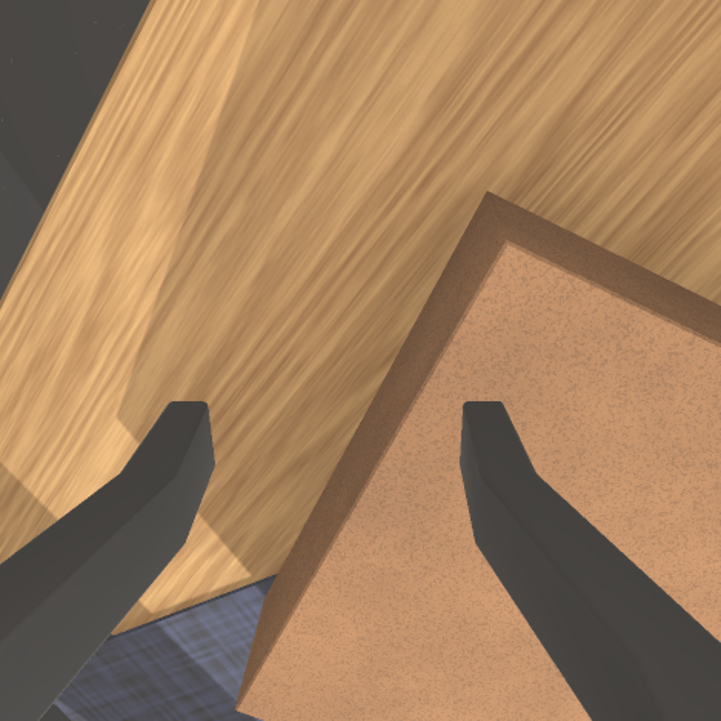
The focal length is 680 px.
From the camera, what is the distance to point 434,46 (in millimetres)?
198

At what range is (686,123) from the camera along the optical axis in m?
0.202

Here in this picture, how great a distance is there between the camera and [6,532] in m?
0.298

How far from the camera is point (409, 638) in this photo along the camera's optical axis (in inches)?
8.96

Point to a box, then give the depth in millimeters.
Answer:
(608, 432), 186 millimeters

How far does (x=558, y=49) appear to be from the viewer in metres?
0.196

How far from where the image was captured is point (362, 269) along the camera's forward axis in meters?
0.231

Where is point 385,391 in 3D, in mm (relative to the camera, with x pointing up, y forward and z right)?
(-11, 234, 8)

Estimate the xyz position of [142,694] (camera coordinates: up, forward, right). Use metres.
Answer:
(-0.162, 0.335, -0.106)

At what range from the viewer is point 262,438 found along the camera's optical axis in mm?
265

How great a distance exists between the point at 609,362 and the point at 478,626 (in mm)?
101

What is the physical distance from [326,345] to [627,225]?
0.109m

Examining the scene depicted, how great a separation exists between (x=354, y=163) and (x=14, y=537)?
22.0 centimetres

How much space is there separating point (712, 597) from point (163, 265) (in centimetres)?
20.8

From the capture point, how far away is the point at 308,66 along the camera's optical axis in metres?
0.203
